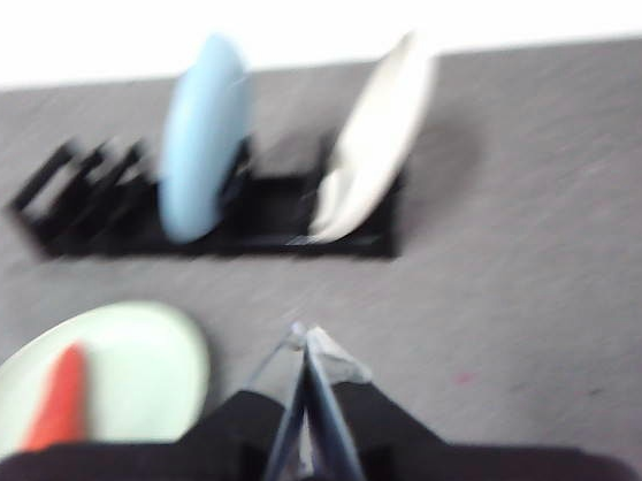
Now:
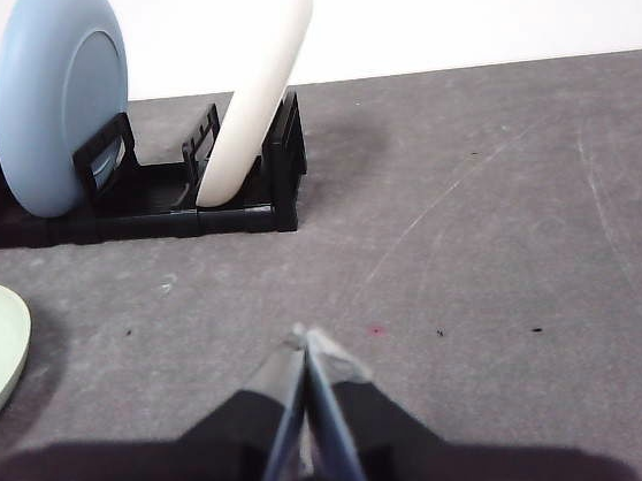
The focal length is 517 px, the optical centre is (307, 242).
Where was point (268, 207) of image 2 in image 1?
[373, 238]
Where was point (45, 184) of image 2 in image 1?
[193, 226]
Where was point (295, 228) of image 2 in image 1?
[395, 256]
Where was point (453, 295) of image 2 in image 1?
[534, 349]
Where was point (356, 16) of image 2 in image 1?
out of view
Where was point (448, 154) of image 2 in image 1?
[542, 173]
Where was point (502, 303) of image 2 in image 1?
[576, 362]
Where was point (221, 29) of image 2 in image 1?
[319, 7]
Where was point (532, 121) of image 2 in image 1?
[632, 132]
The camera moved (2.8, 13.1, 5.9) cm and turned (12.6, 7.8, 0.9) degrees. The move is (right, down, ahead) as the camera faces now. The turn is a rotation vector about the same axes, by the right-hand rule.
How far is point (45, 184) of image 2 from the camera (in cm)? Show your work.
Same point in image 1: (193, 226)
Lens distortion: small
Corrected for the turn = (193, 226) rotated by (-12.6, -7.8, -0.9) degrees = (114, 345)
Parallax in y = 345 − 184 = 161 px
Pixels from centre = 345 − 242 = 103 px
Depth = (focal length × move down − pixels from centre × move ahead) / parallax = (517 × 13.1 − 103 × 5.9) / 161 = (6772.7 − 607.7) / 161 = 6165 / 161 = 38.3 cm
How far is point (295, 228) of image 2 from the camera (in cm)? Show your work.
Same point in image 1: (395, 256)
Lens distortion: small
Corrected for the turn = (395, 256) rotated by (-12.6, -7.8, -0.9) degrees = (326, 371)
Parallax in y = 371 − 228 = 143 px
Pixels from centre = 371 − 242 = 129 px
Depth = (focal length × move down − pixels from centre × move ahead) / parallax = (517 × 13.1 − 129 × 5.9) / 143 = (6772.7 − 761.1) / 143 = 6011.6 / 143 = 42.0 cm
